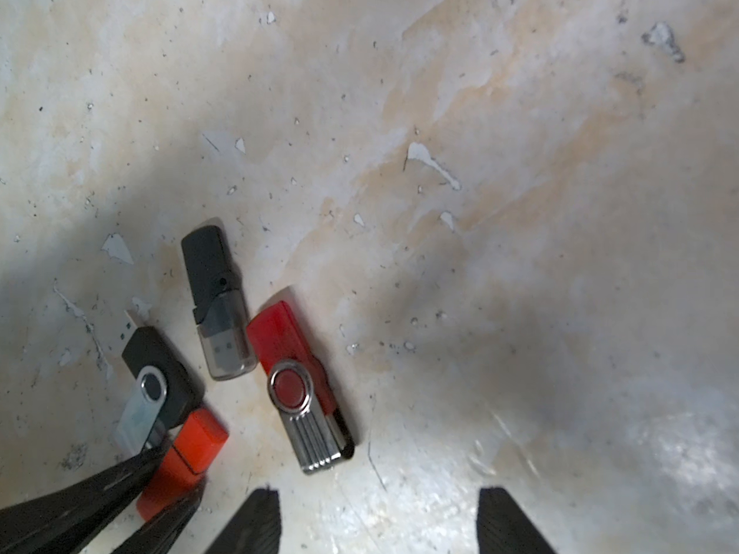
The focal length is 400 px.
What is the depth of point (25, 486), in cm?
21.0
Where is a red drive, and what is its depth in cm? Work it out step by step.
Position in the image: (302, 397)
Opposite edges: (270, 397), (326, 375)
Apparent size = √((326 - 270)² + (397 - 375)²) = 60 px
Real size ≈ 2.1 cm
Distance from the camera = focal length · real size / apparent size = 400 · 2.1 / 60 = 14.0 cm
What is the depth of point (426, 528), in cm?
12.8
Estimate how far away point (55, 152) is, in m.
0.19
